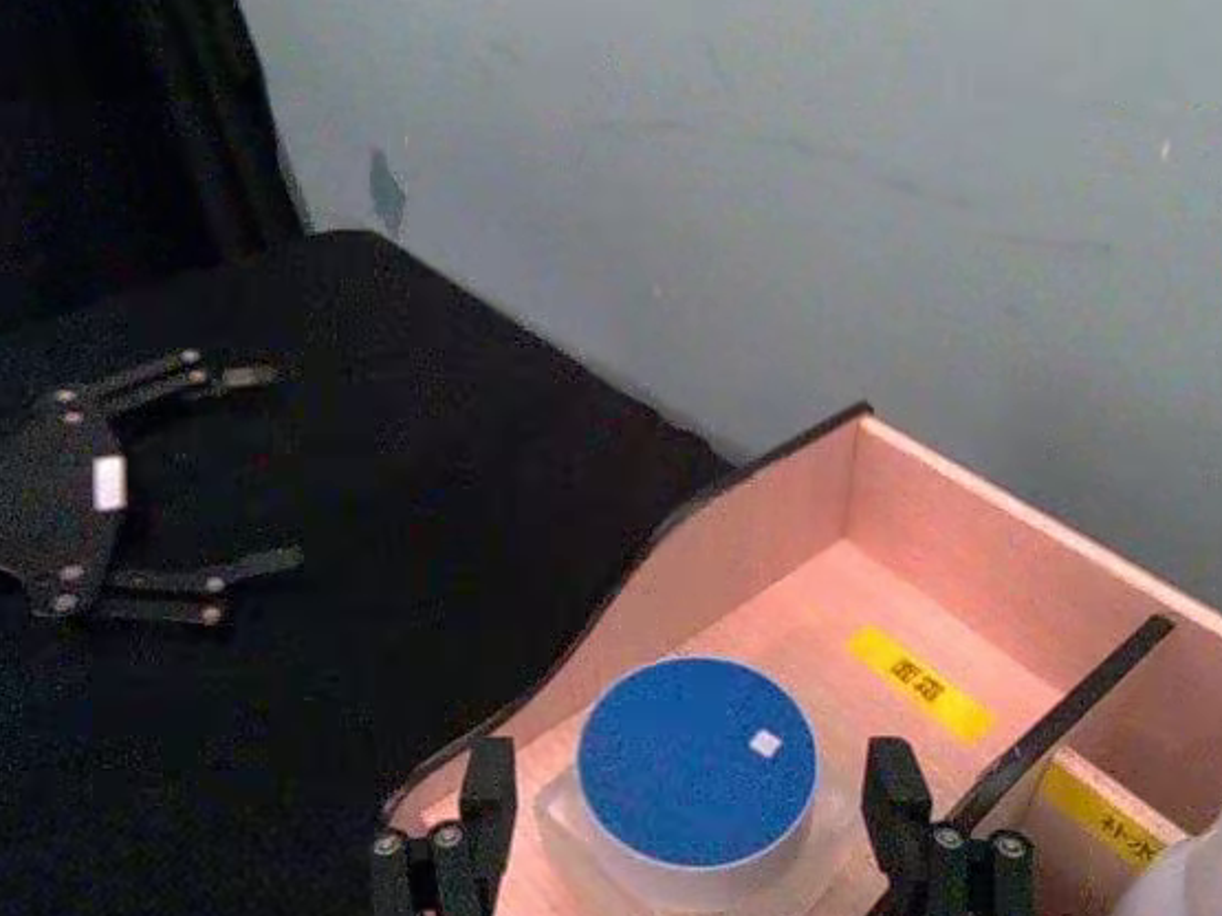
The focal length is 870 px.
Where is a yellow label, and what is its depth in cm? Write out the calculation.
Pixel: (892, 663)
Opposite edges: (856, 636), (985, 732)
Size in the image = √((985 - 856)² + (732 - 636)²) = 161 px
Actual size ≈ 4.8 cm
Distance = focal length × actual size / size in the image = 870 × 4.8 / 161 = 25.9 cm
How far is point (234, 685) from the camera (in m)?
0.384
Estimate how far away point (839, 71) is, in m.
0.323
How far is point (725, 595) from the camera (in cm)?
28.6
